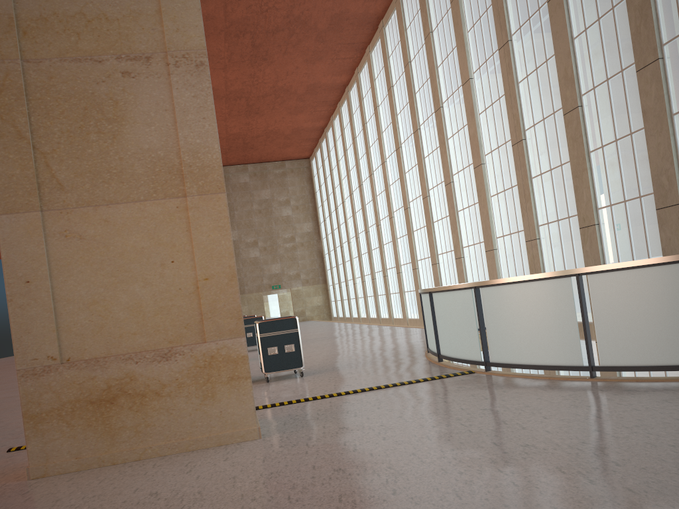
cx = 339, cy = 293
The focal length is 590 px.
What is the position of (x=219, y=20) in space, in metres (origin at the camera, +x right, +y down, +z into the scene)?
(-6.34, -14.46, 31.10)

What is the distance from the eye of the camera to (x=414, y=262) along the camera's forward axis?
33.6 metres

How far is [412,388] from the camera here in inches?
422

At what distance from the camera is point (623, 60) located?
50.3 ft

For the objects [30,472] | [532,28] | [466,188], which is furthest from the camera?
[466,188]

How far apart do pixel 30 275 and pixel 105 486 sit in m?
3.01

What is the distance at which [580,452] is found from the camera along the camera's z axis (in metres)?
5.69

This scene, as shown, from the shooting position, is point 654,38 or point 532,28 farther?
point 532,28

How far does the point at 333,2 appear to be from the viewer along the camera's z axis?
101ft

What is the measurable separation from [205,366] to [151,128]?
11.2 feet

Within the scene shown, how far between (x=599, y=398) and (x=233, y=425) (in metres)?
5.01

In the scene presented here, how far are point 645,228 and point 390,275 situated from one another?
2447cm

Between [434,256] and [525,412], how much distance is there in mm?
23075

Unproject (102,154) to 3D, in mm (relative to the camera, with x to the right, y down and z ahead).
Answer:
(-3264, -1913, 8080)

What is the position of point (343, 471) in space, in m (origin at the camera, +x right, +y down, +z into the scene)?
(0.04, 1.88, 6.16)

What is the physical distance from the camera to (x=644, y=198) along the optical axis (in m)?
15.2

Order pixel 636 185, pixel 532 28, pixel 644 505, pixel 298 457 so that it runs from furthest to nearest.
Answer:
1. pixel 532 28
2. pixel 636 185
3. pixel 298 457
4. pixel 644 505

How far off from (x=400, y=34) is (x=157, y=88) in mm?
25684

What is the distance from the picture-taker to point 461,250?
26953 mm

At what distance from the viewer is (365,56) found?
38027 millimetres

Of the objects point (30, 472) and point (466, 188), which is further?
point (466, 188)

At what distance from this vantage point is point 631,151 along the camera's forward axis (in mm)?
15491

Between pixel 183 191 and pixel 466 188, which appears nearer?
pixel 183 191
